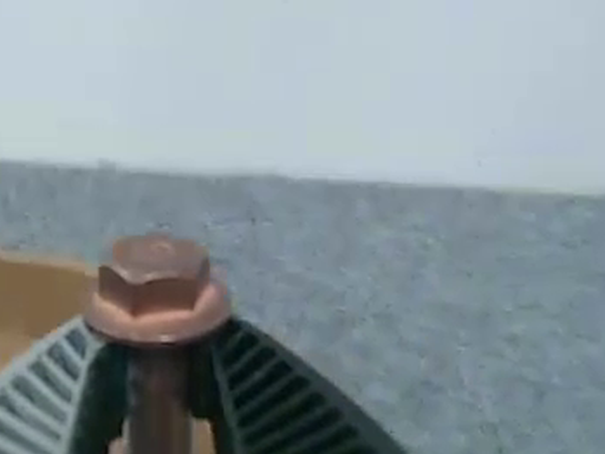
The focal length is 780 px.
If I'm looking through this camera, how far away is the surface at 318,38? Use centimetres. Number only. 50.7
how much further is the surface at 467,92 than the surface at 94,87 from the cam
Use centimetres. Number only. 14.7
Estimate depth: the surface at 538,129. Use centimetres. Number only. 66.4
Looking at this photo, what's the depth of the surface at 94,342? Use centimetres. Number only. 10.9
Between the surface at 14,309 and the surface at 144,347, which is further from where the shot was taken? surface at 14,309
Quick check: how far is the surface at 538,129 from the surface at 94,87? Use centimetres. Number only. 37.9
